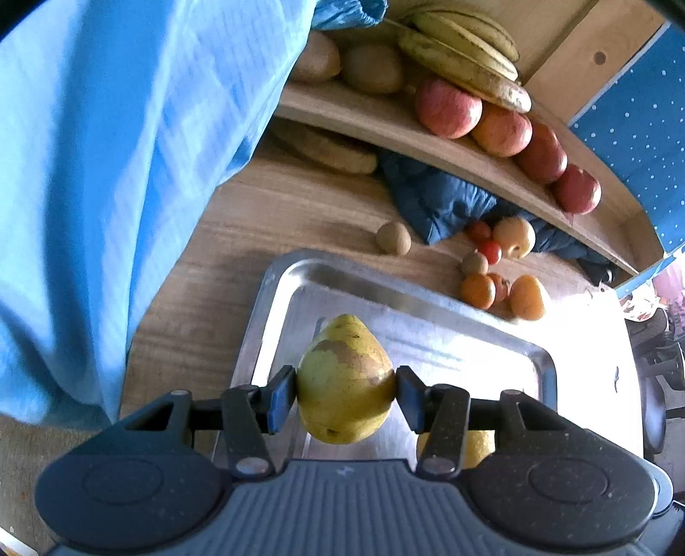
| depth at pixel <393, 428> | 197 millimeters |
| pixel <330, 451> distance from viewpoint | 179 millimeters |
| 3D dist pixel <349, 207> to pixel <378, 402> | 189 millimeters |
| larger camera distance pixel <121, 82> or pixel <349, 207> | pixel <349, 207> |
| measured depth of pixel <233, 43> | 134 millimeters |
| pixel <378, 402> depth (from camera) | 127 millimeters |
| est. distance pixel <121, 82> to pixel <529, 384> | 356 millimeters |
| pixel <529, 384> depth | 257 millimeters |
